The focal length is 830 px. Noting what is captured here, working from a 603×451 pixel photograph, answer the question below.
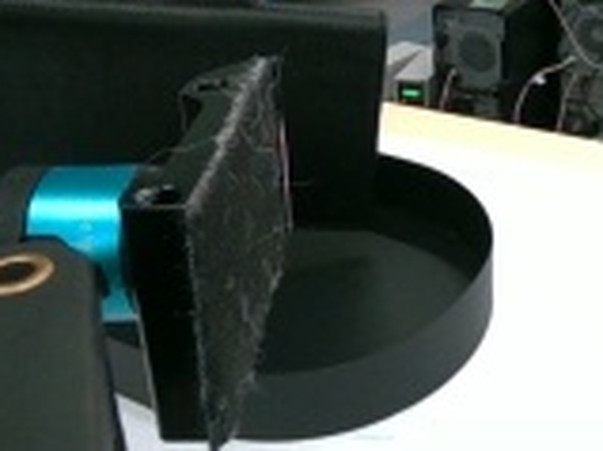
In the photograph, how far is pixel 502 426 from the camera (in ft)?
0.904

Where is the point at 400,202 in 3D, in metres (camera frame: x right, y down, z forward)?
(0.048, -0.011, 0.391)

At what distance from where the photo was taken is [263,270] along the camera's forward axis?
4.14 inches

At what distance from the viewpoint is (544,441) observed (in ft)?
0.877

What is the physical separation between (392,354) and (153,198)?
0.204 meters

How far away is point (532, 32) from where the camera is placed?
164.9 cm

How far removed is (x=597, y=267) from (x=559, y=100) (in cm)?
149.9

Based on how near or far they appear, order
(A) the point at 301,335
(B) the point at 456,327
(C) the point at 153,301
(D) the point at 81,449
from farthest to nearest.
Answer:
1. (A) the point at 301,335
2. (B) the point at 456,327
3. (C) the point at 153,301
4. (D) the point at 81,449

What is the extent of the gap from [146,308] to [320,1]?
2932 millimetres

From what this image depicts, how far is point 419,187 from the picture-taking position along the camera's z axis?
379 mm

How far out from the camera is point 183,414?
0.086 m

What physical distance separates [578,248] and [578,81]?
1455mm

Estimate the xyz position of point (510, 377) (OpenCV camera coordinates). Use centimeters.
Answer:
(7.6, 5.5, 29.4)

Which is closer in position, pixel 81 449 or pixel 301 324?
pixel 81 449

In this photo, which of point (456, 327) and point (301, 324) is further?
point (301, 324)

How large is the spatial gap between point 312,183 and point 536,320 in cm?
10.6

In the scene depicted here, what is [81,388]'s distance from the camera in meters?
0.062

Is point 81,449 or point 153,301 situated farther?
point 153,301

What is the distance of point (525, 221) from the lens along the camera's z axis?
0.382 m

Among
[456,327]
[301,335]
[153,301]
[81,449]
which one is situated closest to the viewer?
[81,449]

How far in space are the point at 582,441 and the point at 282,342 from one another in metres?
0.121

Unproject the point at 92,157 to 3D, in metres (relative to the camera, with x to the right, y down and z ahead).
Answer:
(-0.084, -0.029, 0.352)

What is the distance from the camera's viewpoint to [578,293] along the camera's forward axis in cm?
32.8
